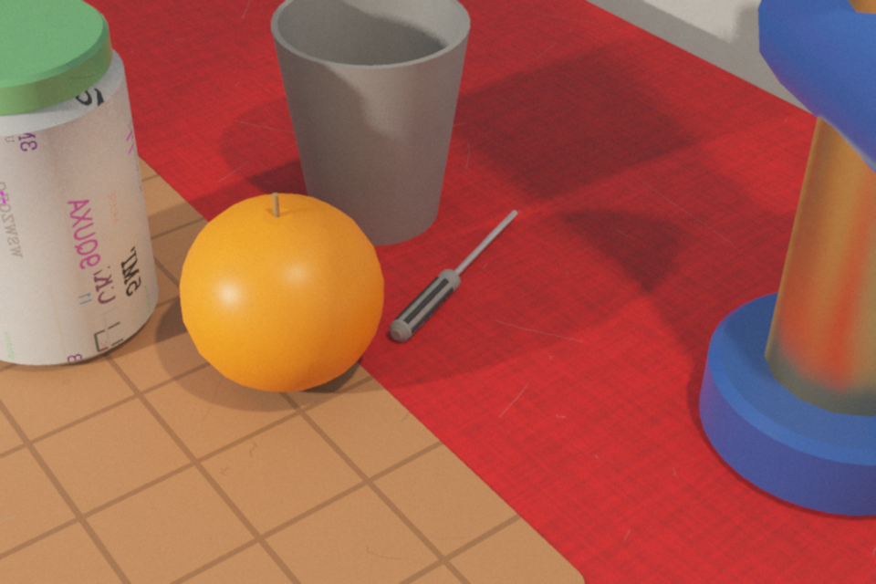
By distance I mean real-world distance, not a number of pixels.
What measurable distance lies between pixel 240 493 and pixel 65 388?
100mm

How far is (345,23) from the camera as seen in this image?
627 millimetres

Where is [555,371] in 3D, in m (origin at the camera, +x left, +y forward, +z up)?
(-0.051, 0.554, -0.034)

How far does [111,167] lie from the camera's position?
0.51m

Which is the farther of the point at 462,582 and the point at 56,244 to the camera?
the point at 56,244

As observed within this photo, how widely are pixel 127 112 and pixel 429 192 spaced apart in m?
0.16

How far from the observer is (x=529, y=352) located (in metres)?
0.56

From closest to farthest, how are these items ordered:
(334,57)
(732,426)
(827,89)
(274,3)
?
(827,89) → (732,426) → (334,57) → (274,3)

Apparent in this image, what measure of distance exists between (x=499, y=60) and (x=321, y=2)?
0.608 ft

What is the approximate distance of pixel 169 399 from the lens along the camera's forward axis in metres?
0.54

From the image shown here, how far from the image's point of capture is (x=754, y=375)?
0.50 m

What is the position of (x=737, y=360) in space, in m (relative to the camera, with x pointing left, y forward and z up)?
(-0.119, 0.508, -0.027)

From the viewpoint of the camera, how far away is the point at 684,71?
767mm

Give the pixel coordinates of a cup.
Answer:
(373, 111)

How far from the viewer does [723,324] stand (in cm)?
52.8

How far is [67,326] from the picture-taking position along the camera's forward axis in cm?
53.4

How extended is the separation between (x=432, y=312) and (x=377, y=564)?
14.3cm

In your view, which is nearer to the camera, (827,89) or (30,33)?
(827,89)
